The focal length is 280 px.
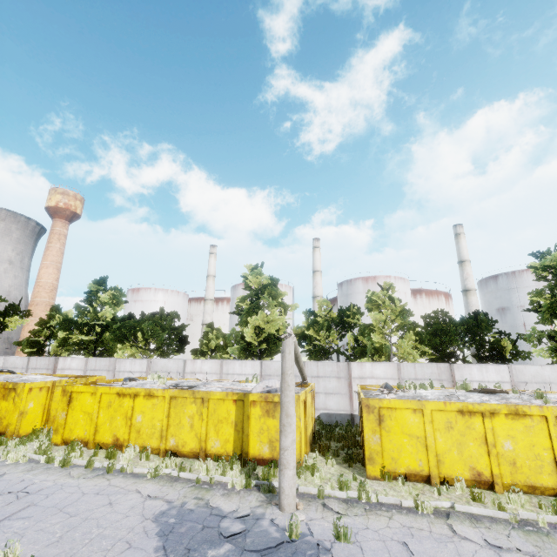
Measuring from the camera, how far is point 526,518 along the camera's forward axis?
7.45m

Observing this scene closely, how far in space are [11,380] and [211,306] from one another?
1493 inches

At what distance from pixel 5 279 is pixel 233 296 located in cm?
7398

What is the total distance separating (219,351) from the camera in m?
32.1

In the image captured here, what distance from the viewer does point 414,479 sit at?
952 centimetres

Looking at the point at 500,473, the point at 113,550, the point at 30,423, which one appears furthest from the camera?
the point at 30,423

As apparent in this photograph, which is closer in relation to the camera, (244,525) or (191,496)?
(244,525)

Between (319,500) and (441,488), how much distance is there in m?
4.20

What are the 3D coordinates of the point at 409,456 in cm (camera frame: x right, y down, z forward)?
(453, 616, 964)

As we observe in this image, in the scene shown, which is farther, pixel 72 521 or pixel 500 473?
pixel 500 473

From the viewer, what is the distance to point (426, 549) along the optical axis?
6.16m

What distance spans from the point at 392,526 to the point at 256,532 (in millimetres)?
3432

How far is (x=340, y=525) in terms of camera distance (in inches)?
280

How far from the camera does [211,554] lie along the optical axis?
5.90 meters

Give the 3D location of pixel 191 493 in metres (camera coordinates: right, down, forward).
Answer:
(-2.69, 6.67, 8.66)

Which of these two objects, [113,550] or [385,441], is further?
[385,441]

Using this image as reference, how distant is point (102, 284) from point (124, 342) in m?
7.12

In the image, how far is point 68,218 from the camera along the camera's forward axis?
69.0 metres

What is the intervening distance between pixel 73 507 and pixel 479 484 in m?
12.3

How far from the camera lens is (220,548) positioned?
608 cm

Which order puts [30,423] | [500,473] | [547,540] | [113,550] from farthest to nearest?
[30,423] → [500,473] → [547,540] → [113,550]

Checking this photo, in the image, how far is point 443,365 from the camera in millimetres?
16422

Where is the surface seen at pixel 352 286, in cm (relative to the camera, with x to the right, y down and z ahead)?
(1305, 147, 4941)
